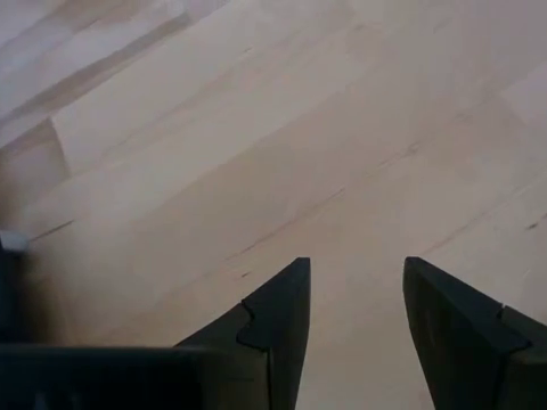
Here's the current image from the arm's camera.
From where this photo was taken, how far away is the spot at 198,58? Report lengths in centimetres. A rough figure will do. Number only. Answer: 23
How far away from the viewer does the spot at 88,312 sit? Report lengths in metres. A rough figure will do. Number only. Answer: 0.20
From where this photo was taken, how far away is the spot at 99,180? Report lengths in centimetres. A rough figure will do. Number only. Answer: 22
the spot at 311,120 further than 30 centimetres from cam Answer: No
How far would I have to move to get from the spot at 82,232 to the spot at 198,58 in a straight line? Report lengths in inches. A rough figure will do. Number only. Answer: 5
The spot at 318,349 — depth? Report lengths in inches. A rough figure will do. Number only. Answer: 6
